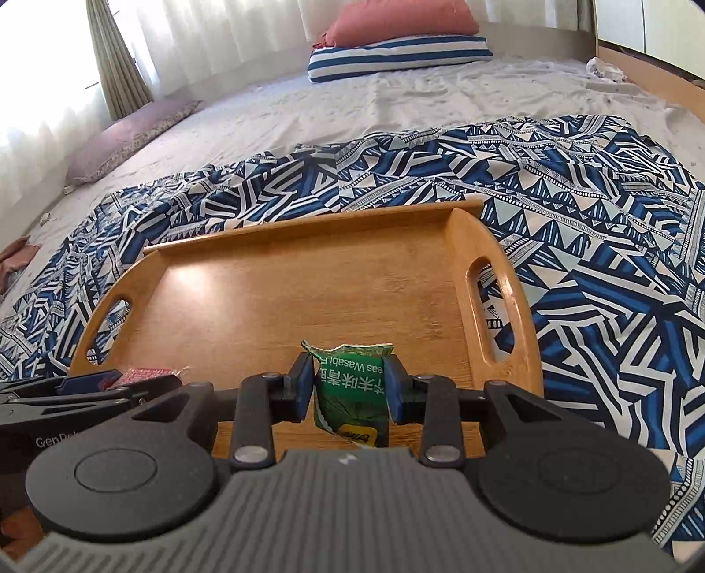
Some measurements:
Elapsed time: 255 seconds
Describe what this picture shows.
A black gripper holds a small green packet over a wooden tray with handles, which sits on a blue and white patterned blanket on a bed.
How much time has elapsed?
255 seconds
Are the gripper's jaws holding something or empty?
The jaws are holding a small green packet.
Check if the tray at (308, 291) is closer to camera than the green wasabi-pea packet at (352, 388). Return a boolean.
False
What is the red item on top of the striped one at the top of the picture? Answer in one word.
Pillow
Tell me by how much the striped pillow at (396, 53) is farther from the camera than pixel (105, 296). Give it in centimeters. Roughly is fine.
Around 63 cm
